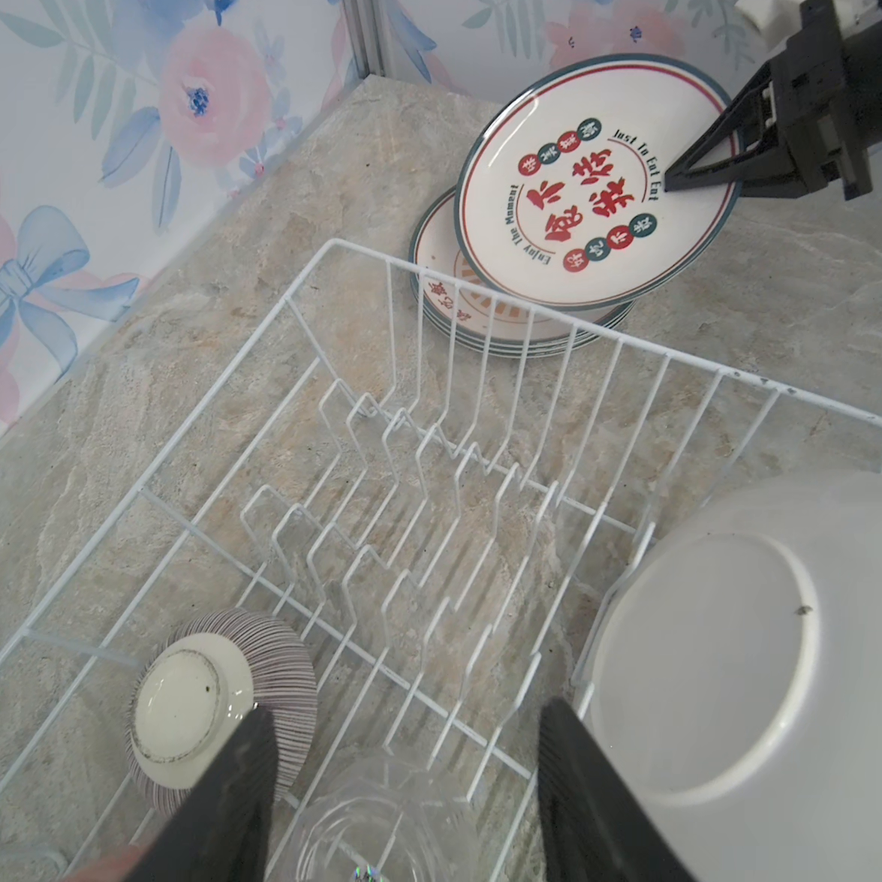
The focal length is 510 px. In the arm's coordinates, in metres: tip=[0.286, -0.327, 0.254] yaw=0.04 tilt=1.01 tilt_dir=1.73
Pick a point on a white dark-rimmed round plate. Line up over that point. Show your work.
White dark-rimmed round plate: at (576, 233)
Spot straight below the gripper: (470, 754)
Gap right in the image ≈ 0.114 m
Gap up in the image ≈ 0.332 m
Image right, in the arm's axes = (cos(yaw), sin(yaw)) = (cos(0.04), sin(0.04)) = (0.999, 0.040)
Image up, in the arm's axes = (-sin(yaw), cos(yaw)) = (-0.040, 0.999)
Move = gap right × image right + gap up × image up = 0.114 × (0.999, 0.040) + 0.332 × (-0.040, 0.999) = (0.101, 0.336) m
Goal = tip + move = (0.286, -0.327) + (0.101, 0.336) = (0.387, 0.009) m
Length of the move = √(0.101² + 0.336²) = 0.351 m
Lined up before the move (within 0.02 m)? 0.351 ≥ 0.02, so no
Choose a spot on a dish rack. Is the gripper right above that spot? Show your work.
Dish rack: at (401, 489)
Spot straight below the gripper: (470, 754)
Gap right in the image ≈ -0.039 m
Gap up in the image ≈ 0.163 m
Image right, in the arm's axes = (cos(yaw), sin(yaw)) = (cos(0.04), sin(0.04)) = (0.999, 0.040)
Image up, in the arm's axes = (-sin(yaw), cos(yaw)) = (-0.040, 0.999)
Move = gap right × image right + gap up × image up = -0.039 × (0.999, 0.040) + 0.163 × (-0.040, 0.999) = (-0.045, 0.161) m
Goal = tip + move = (0.286, -0.327) + (-0.045, 0.161) = (0.241, -0.166) m
Length of the move = √((-0.045)² + 0.161²) = 0.167 m
Lined up (within 0.02 m)? 0.167 ≥ 0.02, so no
